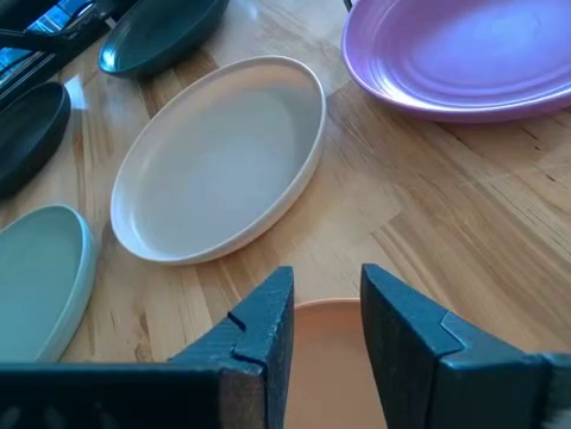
Query: How far into the scene is the purple plate @ x=464, y=60, counting from the camera in inches?
Result: 9.4
Query: After going 2 in forward, am I still short of the beige plate @ x=334, y=403? (Y/N)
Result: N
Query: Gripper needs to face the purple plate @ x=464, y=60. What's the shift across and up/down in inches? Use signs: + is right and down.
Result: 3.8, -2.4
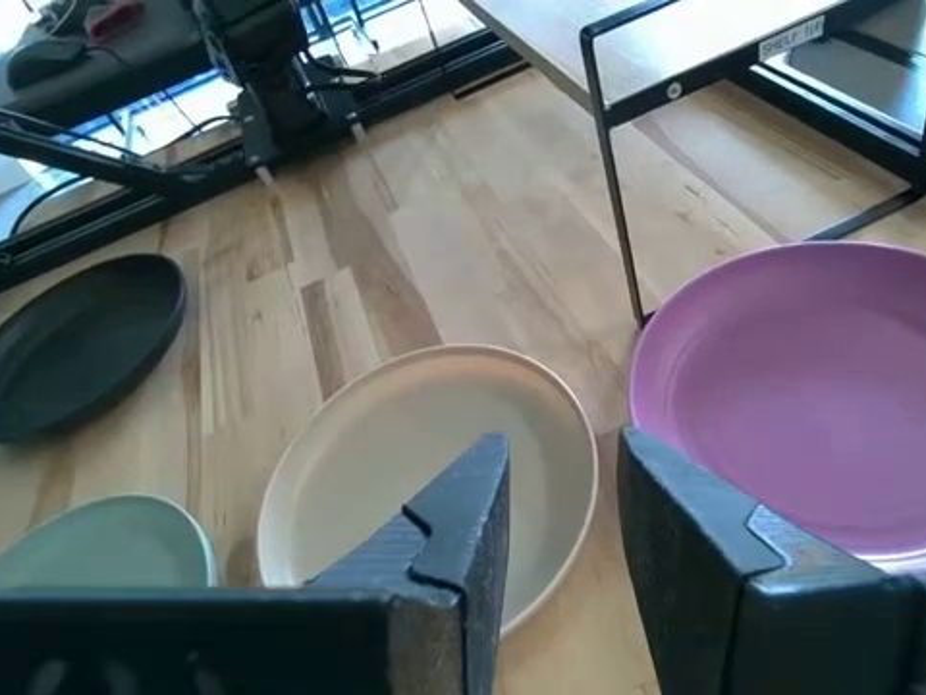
Query: How far into the scene is the purple plate @ x=849, y=375, counting from the camera in inches?
Result: 12.7
Query: After going 6 in forward, am I still short of the beige plate @ x=396, y=425? (Y/N)
Result: Y
